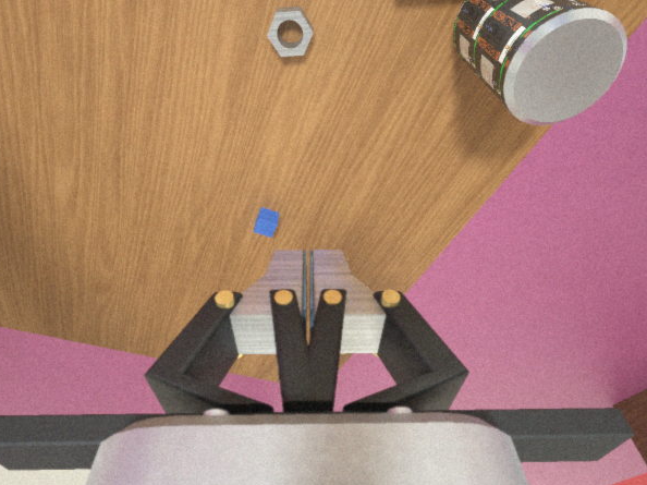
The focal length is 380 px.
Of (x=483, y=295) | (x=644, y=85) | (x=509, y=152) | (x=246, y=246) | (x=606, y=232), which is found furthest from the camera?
(x=483, y=295)

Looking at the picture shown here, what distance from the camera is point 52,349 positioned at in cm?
225.5

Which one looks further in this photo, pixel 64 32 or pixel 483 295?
pixel 483 295

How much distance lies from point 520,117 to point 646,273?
7.119 ft

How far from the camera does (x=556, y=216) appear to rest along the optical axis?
5.313ft

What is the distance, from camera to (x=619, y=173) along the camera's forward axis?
1.48m

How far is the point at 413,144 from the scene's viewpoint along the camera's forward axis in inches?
15.11

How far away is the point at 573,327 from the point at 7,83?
2.55 metres

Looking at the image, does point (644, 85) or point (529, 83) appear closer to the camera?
point (529, 83)

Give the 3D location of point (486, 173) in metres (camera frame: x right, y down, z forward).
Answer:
(0.173, -0.073, 0.408)

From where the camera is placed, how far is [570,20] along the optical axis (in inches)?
7.98

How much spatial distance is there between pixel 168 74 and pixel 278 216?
17.8cm

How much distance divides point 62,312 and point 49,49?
391mm

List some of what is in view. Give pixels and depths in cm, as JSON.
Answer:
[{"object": "cube", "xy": [266, 222], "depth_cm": 42.2}, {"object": "nut", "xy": [280, 41], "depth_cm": 30.5}, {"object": "can", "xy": [539, 48], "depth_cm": 21.1}]

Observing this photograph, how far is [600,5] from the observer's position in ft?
1.00

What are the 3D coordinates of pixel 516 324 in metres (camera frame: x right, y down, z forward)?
(1.063, 0.448, 2.131)

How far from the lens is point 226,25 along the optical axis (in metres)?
0.31

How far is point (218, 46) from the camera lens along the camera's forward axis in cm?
31.9
